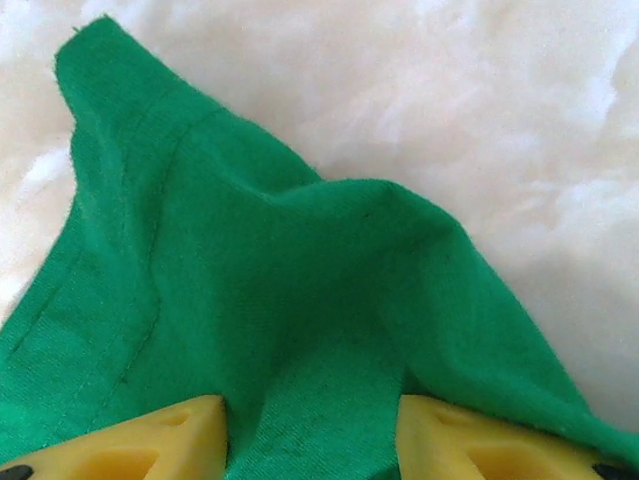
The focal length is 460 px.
Less than 1.8 inches between the lens and the point at (441, 409)? (Y/N)
N

Tell me the distance between the camera and the point at (595, 51). Give it in inches.
3.3

Camera-to-point at (382, 159) range? Give it in inches.
3.5

I want to know how far the point at (183, 62) is from the camera. Give it in inches.
3.5

How far apart, point to point, are the point at (382, 159) and the point at (183, 62)? Give it in inches.
1.7

